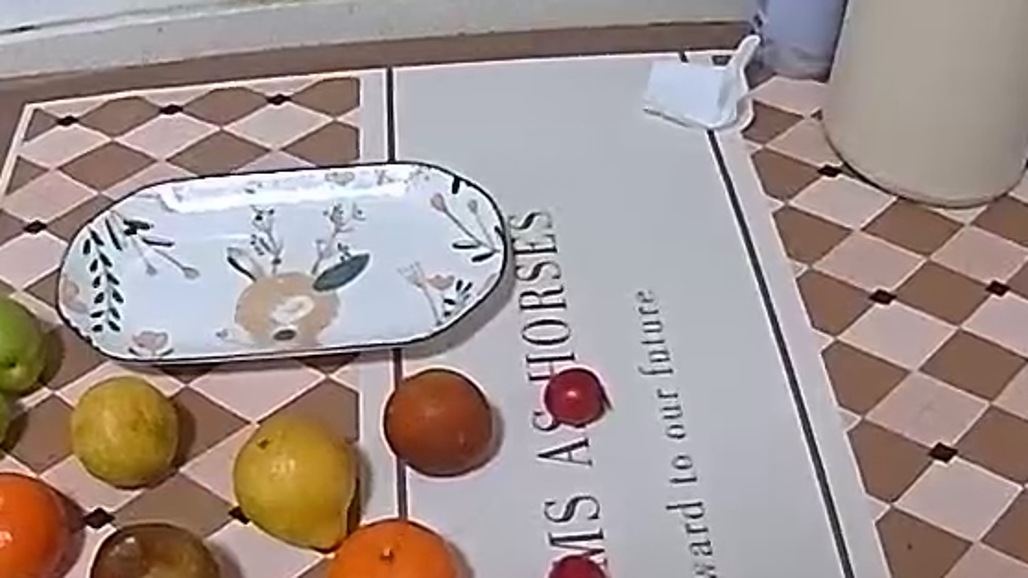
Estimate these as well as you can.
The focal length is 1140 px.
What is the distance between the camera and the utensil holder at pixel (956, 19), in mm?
About 631 mm from the camera.
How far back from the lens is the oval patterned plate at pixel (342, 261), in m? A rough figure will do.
Estimated at 0.70 m.
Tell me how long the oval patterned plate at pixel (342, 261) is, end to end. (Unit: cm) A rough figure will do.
That's around 28 cm.
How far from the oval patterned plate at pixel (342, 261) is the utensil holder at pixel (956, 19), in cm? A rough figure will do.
About 41 cm apart.
